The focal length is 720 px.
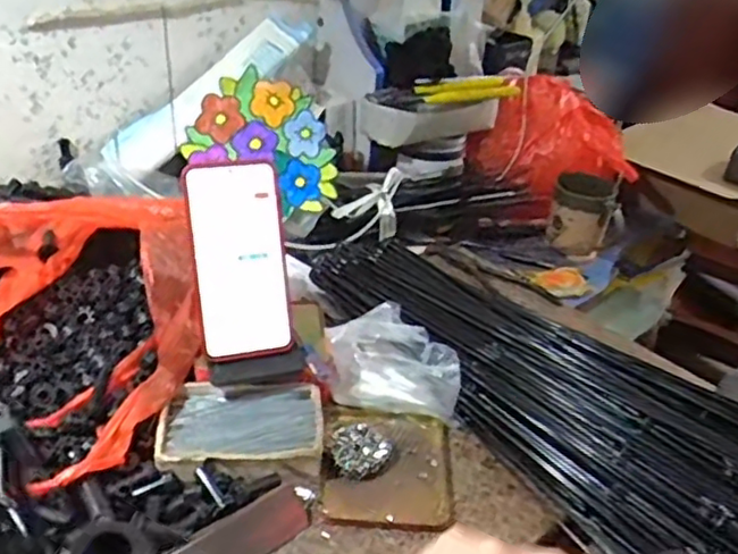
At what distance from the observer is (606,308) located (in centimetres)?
112.4

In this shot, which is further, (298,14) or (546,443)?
(298,14)

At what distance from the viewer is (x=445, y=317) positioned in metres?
0.706

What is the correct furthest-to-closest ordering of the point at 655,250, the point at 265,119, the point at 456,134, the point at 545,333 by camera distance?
the point at 655,250 > the point at 456,134 > the point at 265,119 > the point at 545,333

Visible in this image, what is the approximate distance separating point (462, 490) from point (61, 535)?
30.3 centimetres

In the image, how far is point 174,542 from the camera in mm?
501

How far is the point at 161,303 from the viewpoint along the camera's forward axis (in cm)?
62.8

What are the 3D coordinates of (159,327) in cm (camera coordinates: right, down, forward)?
(-18.0, 4.3, 61.6)

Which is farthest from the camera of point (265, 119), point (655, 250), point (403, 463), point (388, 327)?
point (655, 250)

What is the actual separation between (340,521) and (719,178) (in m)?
0.865

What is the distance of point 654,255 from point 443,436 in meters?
0.888

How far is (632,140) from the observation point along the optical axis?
51.08 inches

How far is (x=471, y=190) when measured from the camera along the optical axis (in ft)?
3.107

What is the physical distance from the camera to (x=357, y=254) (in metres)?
0.798

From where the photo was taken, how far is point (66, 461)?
54.7cm

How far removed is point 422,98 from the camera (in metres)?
0.953

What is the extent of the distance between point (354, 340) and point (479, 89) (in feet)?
1.578

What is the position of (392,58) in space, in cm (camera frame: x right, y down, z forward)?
(3.4, -32.1, 105.7)

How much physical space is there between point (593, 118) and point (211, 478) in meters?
0.768

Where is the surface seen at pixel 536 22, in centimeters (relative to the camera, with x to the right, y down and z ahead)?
(29.6, -45.1, 127.3)

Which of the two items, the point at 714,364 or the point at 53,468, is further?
the point at 714,364

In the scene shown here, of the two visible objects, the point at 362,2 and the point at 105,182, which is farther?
the point at 362,2

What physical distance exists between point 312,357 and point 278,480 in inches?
4.46
